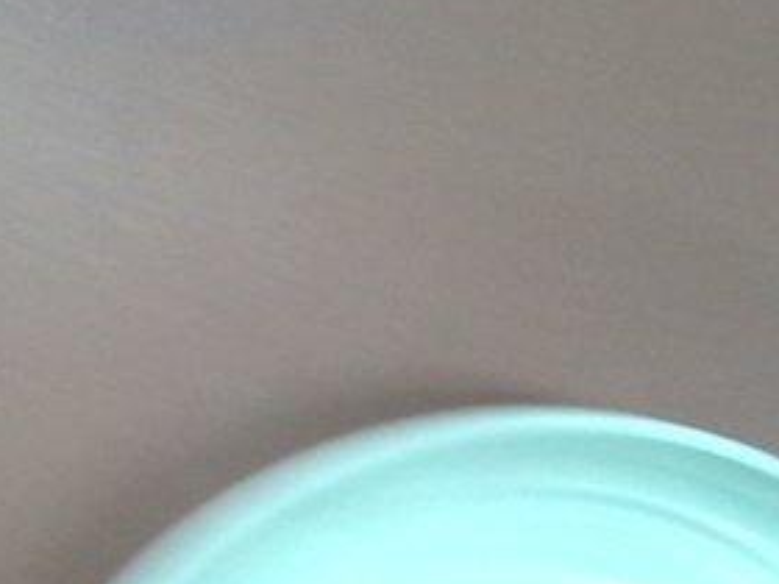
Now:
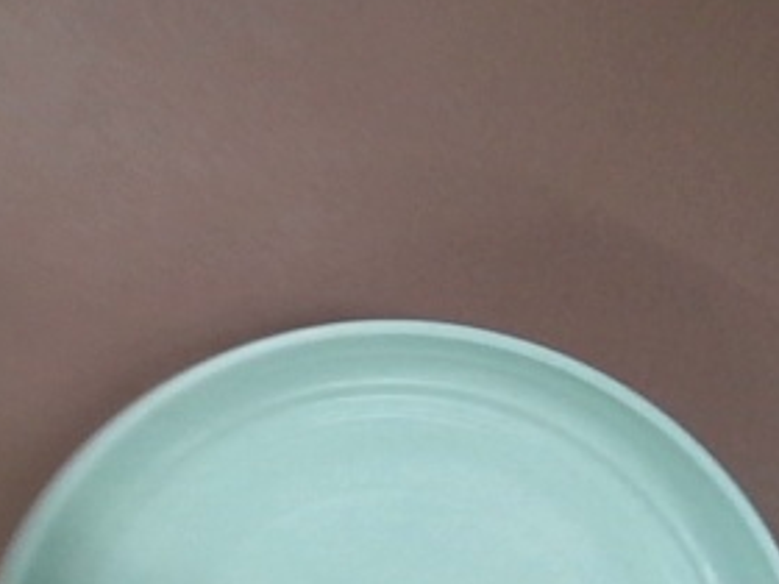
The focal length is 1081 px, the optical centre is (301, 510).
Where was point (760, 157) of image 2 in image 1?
out of view
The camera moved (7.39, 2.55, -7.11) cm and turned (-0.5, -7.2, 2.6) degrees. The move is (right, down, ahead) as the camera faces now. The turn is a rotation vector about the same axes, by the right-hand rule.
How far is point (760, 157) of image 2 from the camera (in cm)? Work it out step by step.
In image 1: out of view, so can't triangulate
Depth by eye ≈ 25.9 cm
